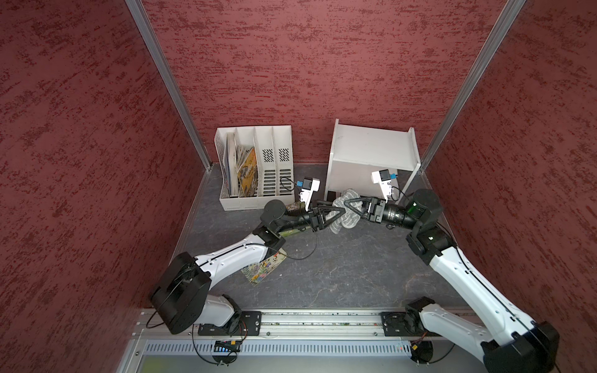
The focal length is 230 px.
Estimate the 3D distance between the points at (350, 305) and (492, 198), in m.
0.640
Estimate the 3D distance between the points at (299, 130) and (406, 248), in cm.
71.7
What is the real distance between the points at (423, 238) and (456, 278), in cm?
10.1
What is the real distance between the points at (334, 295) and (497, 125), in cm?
83.8
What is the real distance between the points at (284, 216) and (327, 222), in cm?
13.1
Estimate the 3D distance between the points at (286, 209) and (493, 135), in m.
0.800
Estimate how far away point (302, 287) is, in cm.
83.2
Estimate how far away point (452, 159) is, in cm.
103.9
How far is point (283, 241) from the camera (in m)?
0.628
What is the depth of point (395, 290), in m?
0.831
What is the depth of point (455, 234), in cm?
102.6
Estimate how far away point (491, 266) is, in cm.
81.7
